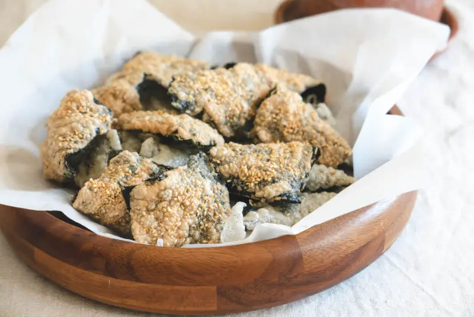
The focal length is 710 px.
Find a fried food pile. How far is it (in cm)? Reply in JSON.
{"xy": [197, 149], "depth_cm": 44.5}
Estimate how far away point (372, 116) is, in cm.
46.1
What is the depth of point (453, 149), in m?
0.55
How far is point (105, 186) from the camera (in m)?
0.41
